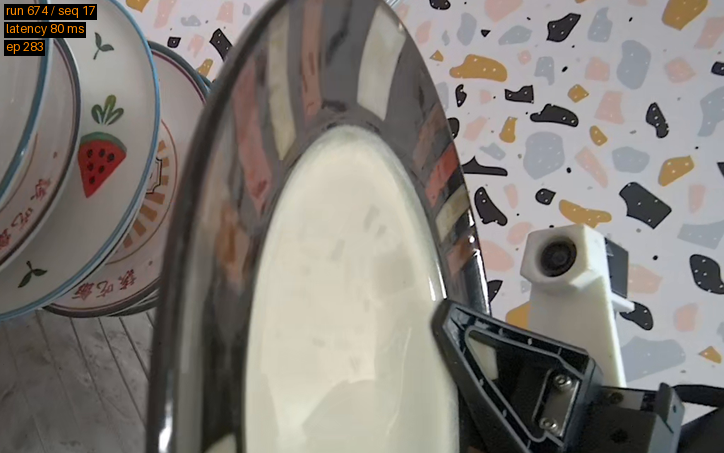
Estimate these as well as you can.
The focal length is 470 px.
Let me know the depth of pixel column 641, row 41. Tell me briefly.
78 cm.
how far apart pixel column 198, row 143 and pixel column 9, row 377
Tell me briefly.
31 cm
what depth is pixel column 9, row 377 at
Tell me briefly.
It's roughly 27 cm from the lens.
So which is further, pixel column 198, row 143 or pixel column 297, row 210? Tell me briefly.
My answer is pixel column 297, row 210.
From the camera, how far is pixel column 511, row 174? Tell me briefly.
Looks like 78 cm.
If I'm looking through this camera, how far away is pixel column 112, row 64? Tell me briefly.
Approximately 27 cm.
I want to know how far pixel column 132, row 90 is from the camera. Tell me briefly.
I'd say 26 cm.
